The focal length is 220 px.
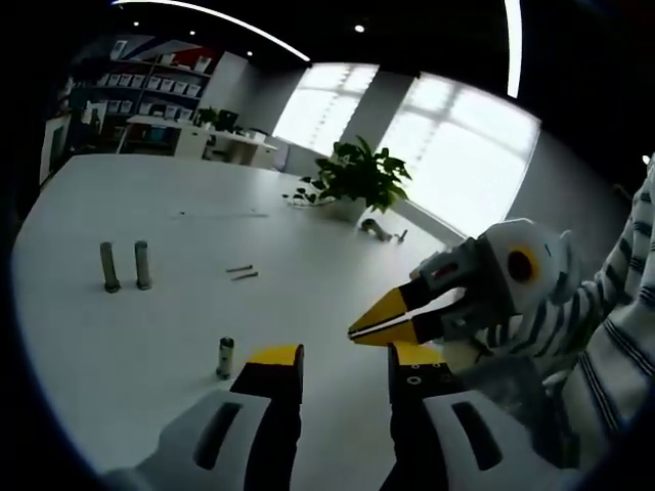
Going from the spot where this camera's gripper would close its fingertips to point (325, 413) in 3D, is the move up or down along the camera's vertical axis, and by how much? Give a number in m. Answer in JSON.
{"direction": "down", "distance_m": 0.127}

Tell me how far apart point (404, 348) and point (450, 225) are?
2.509 m

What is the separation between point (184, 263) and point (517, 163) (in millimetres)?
2858

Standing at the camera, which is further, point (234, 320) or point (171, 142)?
point (171, 142)

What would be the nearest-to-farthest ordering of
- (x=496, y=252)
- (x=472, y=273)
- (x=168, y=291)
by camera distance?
(x=496, y=252)
(x=472, y=273)
(x=168, y=291)

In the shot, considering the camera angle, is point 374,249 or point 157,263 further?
point 374,249

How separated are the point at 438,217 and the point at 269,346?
8.133 ft

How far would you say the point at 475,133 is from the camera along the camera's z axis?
6.416 feet

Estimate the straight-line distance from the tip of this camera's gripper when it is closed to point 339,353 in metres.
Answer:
0.198

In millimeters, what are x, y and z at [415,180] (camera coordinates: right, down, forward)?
(888, -857, 2457)

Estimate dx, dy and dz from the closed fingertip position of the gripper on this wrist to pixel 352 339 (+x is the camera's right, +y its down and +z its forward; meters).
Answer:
(0.004, 0.007, 0.037)

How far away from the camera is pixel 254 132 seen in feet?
10.497

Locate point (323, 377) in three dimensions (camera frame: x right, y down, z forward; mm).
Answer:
(-24, 163, 242)

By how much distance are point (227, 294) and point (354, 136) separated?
299.6 cm

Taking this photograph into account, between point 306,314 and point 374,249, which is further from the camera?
point 374,249

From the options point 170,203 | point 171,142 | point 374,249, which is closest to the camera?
point 170,203

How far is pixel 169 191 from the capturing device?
0.439 meters

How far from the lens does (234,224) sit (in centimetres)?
47.0

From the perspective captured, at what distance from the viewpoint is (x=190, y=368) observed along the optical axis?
16.3cm

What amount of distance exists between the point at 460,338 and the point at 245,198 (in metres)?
0.687

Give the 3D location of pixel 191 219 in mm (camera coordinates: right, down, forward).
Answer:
(-336, -69, 396)

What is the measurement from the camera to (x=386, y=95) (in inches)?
95.41

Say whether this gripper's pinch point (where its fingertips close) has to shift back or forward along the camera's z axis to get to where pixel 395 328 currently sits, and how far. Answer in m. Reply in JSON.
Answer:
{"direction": "forward", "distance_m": 0.033}

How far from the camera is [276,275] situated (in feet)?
1.268

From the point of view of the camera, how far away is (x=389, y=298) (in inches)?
6.15

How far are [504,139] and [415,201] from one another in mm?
1425

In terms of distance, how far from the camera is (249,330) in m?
0.252
